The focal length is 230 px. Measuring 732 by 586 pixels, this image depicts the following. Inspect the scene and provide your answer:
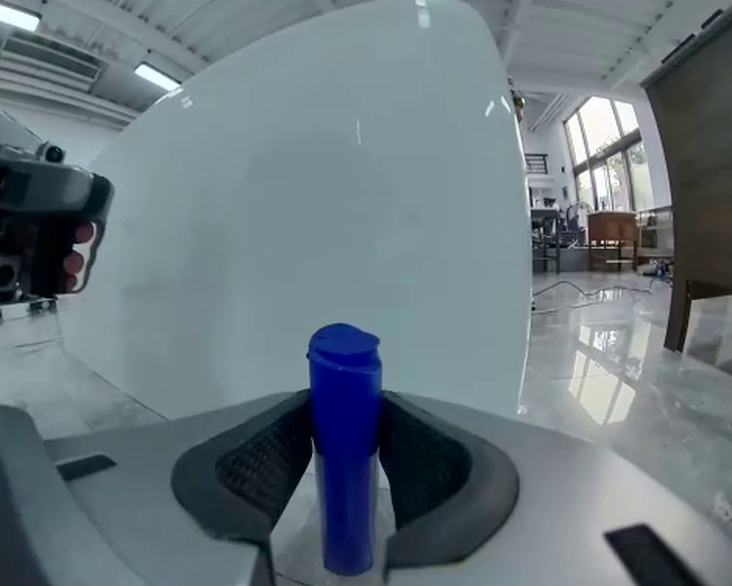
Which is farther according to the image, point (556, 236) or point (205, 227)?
point (556, 236)

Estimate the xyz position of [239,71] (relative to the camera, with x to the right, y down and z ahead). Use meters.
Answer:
(-0.184, -0.330, 0.240)

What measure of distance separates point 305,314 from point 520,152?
304mm

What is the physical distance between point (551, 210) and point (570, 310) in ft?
6.940

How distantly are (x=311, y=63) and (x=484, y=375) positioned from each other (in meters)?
0.440

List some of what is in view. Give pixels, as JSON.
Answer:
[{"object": "blue bottle", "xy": [344, 446]}]

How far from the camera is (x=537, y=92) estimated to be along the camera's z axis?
4.279 meters

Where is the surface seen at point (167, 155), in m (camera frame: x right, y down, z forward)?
(-0.329, -0.228, 0.282)

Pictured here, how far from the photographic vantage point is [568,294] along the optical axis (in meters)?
1.203

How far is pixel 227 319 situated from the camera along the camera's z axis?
294 mm

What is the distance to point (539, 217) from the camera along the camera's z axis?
237.6 cm

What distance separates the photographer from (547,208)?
7.567ft

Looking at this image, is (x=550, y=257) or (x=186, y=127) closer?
(x=186, y=127)

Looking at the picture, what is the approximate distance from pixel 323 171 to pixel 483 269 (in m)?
0.204

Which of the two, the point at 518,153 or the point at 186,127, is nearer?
the point at 518,153

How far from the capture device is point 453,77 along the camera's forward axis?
0.197 meters

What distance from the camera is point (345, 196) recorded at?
0.811ft

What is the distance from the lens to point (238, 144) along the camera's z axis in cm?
26.0
